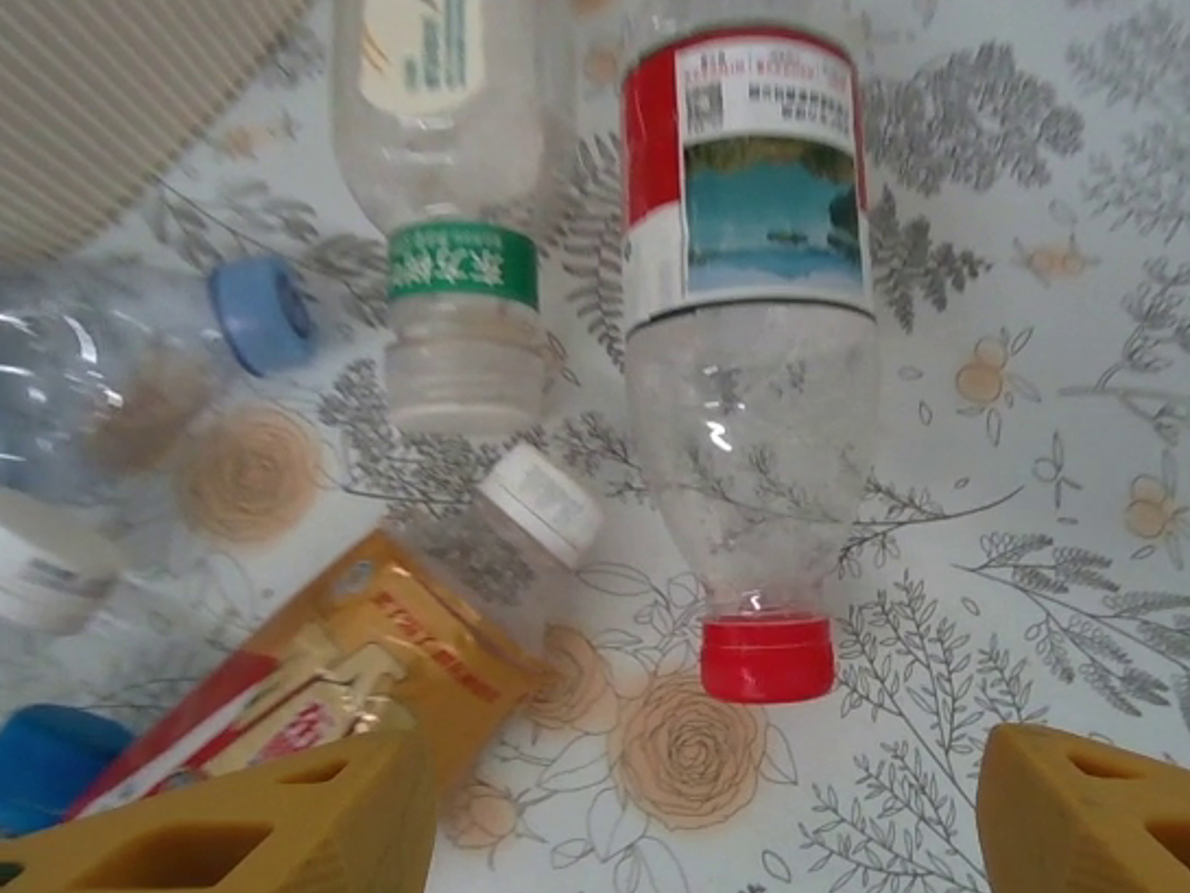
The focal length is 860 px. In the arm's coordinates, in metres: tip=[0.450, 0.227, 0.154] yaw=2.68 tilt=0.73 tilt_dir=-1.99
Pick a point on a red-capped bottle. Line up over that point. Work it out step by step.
Red-capped bottle: at (754, 350)
Where the gripper would land: (728, 729)
Offset right in the image ≈ 0.008 m
Offset up in the image ≈ 0.082 m
Image right, in the arm's axes = (cos(yaw), sin(yaw)) = (cos(2.68), sin(2.68)) = (-0.895, 0.445)
Image up, in the arm's axes = (-sin(yaw), cos(yaw)) = (-0.445, -0.895)
Move = offset right × image right + offset up × image up = 0.008 × (-0.895, 0.445) + 0.082 × (-0.445, -0.895) = (-0.044, -0.070) m
Goal = tip + move = (0.450, 0.227) + (-0.044, -0.070) = (0.406, 0.157) m
Distance to move = √((-0.044)² + (-0.070)²) = 0.083 m
Already lined up (within 0.02 m)? 0.083 ≥ 0.02, so no
